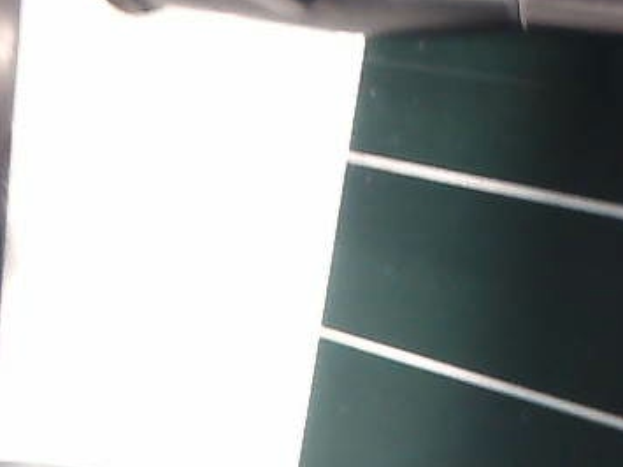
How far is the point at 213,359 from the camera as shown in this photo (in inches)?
14.53

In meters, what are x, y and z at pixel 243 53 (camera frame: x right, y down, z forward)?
(-0.029, -0.076, 0.349)

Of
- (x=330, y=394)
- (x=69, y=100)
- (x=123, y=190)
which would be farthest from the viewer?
(x=330, y=394)

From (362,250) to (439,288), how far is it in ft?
0.125

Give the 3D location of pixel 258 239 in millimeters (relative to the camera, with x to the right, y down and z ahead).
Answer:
(-23, 3, 351)

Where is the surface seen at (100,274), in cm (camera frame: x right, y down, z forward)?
(-8.0, 1.6, 31.2)

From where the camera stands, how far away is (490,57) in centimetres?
30.4

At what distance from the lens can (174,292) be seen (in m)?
0.355

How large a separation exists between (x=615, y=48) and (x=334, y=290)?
0.485ft

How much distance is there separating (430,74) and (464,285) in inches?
3.33

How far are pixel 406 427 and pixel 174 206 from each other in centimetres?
13.4

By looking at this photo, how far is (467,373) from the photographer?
31.7 centimetres

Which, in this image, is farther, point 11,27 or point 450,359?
point 450,359

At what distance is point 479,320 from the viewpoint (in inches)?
12.36

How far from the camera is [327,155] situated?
1.104 ft

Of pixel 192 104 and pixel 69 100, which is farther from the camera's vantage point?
pixel 192 104

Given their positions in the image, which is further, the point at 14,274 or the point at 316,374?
the point at 316,374

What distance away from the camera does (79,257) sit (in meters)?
0.300

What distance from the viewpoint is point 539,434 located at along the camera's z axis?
0.995 ft

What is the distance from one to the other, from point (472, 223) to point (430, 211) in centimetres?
1.9

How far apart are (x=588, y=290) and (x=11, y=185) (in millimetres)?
205

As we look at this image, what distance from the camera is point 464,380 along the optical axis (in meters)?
0.317

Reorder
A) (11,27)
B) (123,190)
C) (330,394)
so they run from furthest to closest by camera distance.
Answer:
(330,394) → (123,190) → (11,27)
